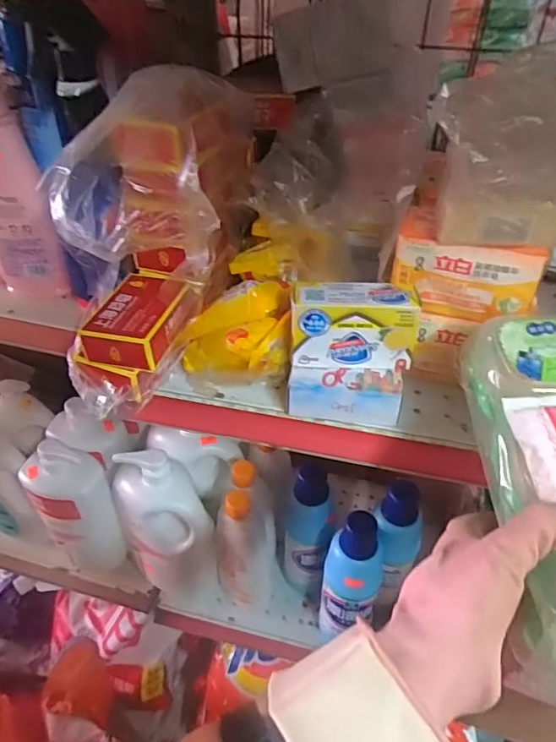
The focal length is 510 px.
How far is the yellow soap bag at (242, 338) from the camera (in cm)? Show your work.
Edges: (183, 334), (290, 334)
Actual size ≈ 9.1 cm
Apparent size = 290 − 183 = 107 px
Depth = focal length × actual size ÷ apparent size = 510 × 9.1 ÷ 107 = 43.4 cm
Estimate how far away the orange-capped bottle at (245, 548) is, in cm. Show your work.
Edges: (245, 490), (245, 608)
Actual size ≈ 15.9 cm
Apparent size = 608 − 490 = 118 px
Depth = focal length × actual size ÷ apparent size = 510 × 15.9 ÷ 118 = 68.7 cm
